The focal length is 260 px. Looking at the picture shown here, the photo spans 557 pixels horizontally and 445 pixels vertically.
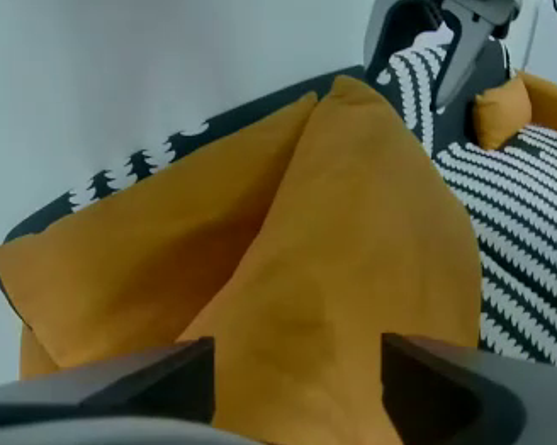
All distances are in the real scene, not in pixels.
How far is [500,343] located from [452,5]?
19.14 inches

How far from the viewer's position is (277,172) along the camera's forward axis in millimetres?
329

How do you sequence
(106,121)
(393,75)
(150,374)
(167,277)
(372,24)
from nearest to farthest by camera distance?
(150,374), (372,24), (167,277), (106,121), (393,75)

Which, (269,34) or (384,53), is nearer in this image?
(384,53)

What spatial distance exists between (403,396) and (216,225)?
0.869ft

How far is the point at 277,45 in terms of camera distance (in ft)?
1.306

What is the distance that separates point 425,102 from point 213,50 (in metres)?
0.518

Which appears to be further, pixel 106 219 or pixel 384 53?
pixel 106 219

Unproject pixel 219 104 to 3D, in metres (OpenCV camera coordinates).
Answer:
(-0.105, -0.206, 0.419)

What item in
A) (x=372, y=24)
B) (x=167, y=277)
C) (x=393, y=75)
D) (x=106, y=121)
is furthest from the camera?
(x=393, y=75)

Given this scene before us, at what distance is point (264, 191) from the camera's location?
0.322 meters

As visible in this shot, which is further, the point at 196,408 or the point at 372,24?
the point at 372,24

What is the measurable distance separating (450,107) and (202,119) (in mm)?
674

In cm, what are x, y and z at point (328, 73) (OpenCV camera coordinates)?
(10.1, -30.6, 47.2)

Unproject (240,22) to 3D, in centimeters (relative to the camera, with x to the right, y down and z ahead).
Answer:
(-6.6, -32.2, 34.7)

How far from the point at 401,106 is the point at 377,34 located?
0.379 metres

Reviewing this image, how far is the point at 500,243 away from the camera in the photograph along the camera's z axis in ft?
1.451

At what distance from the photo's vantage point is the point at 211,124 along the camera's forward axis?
40.4 centimetres

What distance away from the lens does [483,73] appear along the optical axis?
622mm

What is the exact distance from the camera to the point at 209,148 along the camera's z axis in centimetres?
35.1

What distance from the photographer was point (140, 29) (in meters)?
0.289

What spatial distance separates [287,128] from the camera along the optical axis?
35.1 centimetres

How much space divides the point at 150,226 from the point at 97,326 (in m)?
0.144
